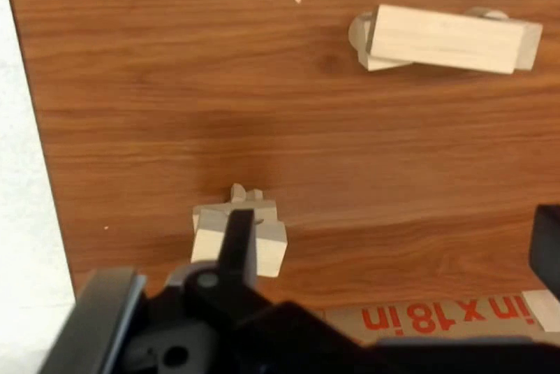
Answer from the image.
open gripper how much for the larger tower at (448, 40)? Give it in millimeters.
30
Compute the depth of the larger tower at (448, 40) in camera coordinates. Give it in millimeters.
295
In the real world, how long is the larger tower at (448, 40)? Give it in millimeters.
123
